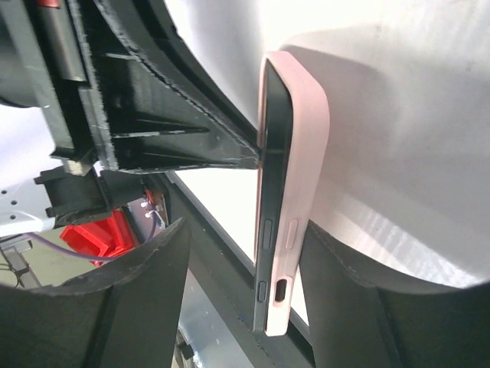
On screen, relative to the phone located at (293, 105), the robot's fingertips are lower.
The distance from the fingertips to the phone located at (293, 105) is 6.9 cm.
